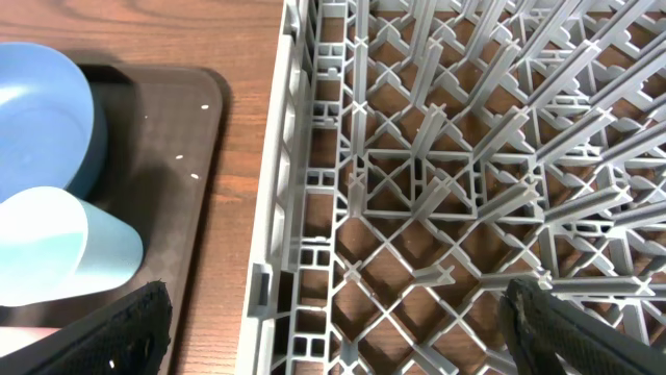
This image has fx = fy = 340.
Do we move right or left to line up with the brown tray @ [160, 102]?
left
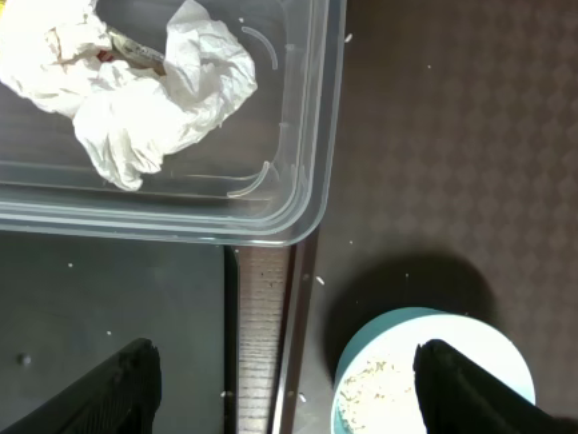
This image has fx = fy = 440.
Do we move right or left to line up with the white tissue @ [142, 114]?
left
